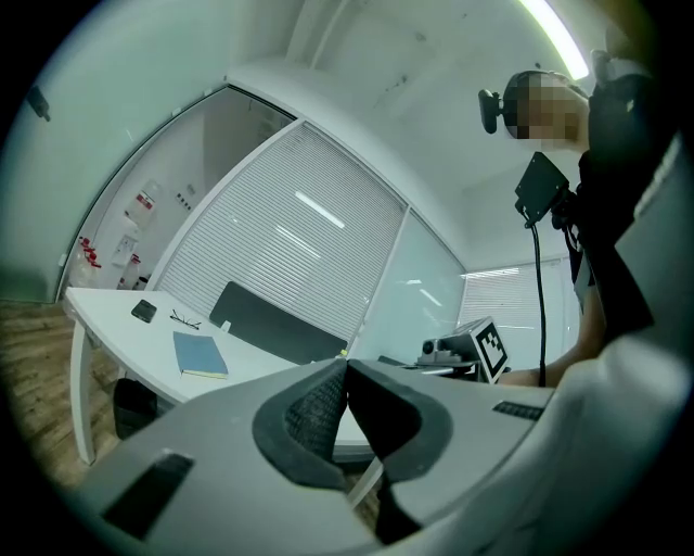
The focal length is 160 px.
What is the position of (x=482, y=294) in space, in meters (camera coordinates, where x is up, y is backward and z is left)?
(-0.239, -1.675, -1.702)

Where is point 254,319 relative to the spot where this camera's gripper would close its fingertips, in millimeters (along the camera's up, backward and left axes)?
(-181, -679, 485)

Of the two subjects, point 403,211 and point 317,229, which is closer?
point 317,229

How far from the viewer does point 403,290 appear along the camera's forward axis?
1.335 metres

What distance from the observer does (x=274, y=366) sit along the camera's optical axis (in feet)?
2.249

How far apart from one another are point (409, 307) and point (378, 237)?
655 millimetres

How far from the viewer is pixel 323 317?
1.018 m

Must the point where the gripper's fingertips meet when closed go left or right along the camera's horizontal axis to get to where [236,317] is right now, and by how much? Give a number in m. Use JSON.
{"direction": "left", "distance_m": 0.566}

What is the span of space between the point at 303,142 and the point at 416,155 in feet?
4.711

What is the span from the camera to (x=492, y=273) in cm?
167.7

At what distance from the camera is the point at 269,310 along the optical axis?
0.830 m

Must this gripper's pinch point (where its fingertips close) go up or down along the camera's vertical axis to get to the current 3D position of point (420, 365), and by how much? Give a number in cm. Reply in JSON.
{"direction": "down", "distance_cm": 6.4}

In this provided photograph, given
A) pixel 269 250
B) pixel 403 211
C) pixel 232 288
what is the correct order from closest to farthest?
pixel 232 288 → pixel 269 250 → pixel 403 211

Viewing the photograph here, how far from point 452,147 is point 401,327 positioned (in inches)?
95.77

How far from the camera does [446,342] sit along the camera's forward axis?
0.586ft

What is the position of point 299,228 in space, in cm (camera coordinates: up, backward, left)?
(30.1, -100.8, 28.5)

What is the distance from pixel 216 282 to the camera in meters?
0.767

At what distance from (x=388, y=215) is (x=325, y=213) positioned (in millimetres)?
582

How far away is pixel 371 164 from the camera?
129.4 centimetres

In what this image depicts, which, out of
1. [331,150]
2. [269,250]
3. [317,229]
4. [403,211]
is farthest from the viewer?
[403,211]

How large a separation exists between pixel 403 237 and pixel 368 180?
1.938 ft

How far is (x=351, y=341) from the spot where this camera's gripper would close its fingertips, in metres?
1.044

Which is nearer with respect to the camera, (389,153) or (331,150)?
(331,150)

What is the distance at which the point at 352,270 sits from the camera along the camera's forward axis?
1.143 m

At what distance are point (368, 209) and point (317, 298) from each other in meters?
0.810

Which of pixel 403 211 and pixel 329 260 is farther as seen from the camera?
pixel 403 211

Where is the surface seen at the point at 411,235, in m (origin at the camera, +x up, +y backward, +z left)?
(0.381, -1.453, -0.630)
